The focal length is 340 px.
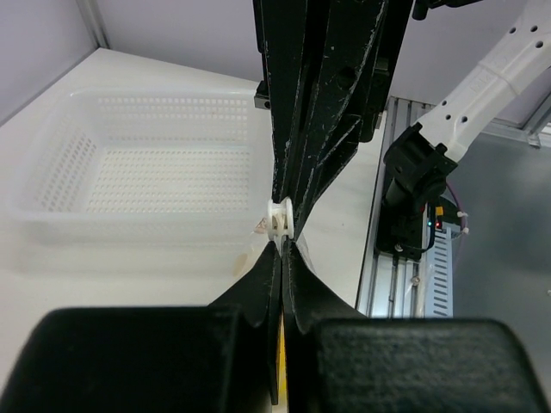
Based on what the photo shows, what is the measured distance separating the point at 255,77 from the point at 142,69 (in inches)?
10.25

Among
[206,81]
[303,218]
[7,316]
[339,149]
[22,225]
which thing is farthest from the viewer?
[206,81]

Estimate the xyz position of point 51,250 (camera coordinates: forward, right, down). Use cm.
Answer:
(48.3, -33.2, 6.4)

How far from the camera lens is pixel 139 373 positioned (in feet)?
0.10

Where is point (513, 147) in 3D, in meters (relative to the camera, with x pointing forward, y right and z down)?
(0.675, 0.474, -0.121)

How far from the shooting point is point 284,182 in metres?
0.16

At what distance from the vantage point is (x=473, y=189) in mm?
601

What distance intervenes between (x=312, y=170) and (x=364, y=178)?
0.47 metres

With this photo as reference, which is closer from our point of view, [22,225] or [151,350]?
[151,350]

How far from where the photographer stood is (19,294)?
44.2cm

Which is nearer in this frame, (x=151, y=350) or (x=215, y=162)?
(x=151, y=350)

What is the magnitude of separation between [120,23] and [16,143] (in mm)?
388

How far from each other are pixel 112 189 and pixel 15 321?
0.23 metres

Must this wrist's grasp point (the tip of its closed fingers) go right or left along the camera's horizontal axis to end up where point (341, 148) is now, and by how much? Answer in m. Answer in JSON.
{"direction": "right", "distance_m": 0.035}

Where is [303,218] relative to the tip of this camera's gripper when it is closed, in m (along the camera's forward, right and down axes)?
(0.020, 0.011, -0.014)

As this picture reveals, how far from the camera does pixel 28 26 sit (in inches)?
26.09

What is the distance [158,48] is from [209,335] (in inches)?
36.60

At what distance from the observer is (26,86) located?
684 mm

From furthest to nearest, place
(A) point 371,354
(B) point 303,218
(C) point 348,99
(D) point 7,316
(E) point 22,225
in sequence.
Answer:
1. (E) point 22,225
2. (D) point 7,316
3. (B) point 303,218
4. (C) point 348,99
5. (A) point 371,354

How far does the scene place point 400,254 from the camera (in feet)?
1.66

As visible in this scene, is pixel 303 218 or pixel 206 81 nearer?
pixel 303 218

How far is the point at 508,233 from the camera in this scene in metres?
0.55

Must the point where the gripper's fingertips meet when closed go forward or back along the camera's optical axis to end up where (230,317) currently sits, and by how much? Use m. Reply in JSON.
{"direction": "back", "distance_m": 0.112}

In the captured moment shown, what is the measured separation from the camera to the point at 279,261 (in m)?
0.12

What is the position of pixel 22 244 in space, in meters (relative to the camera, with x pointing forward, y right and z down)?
(0.486, -0.376, 0.055)

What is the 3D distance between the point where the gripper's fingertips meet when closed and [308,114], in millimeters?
62

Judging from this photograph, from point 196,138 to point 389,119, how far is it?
401 mm
